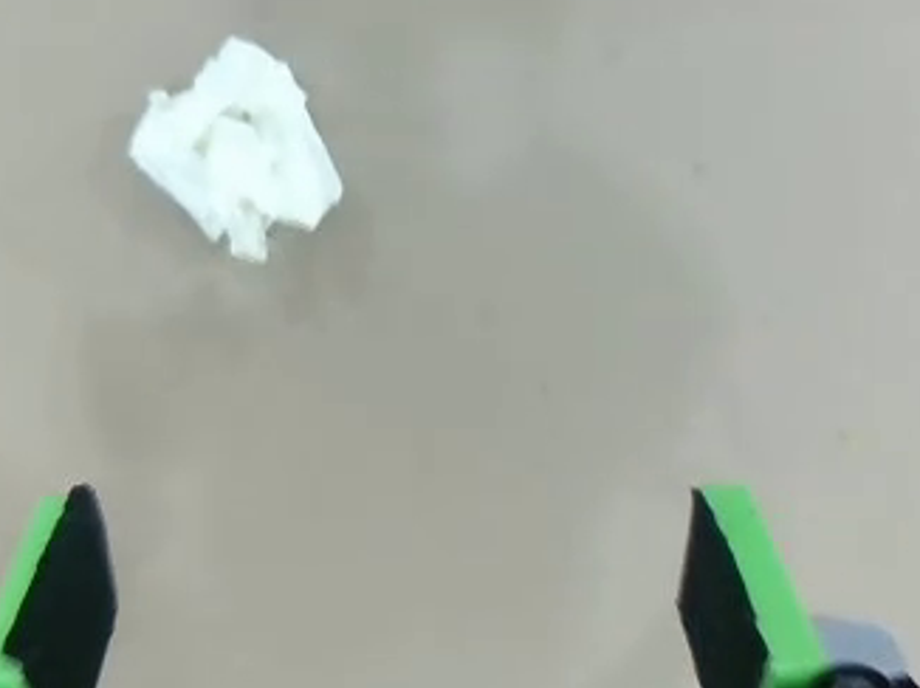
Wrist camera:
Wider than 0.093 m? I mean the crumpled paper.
no
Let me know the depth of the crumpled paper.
I'd estimate 0.245 m.
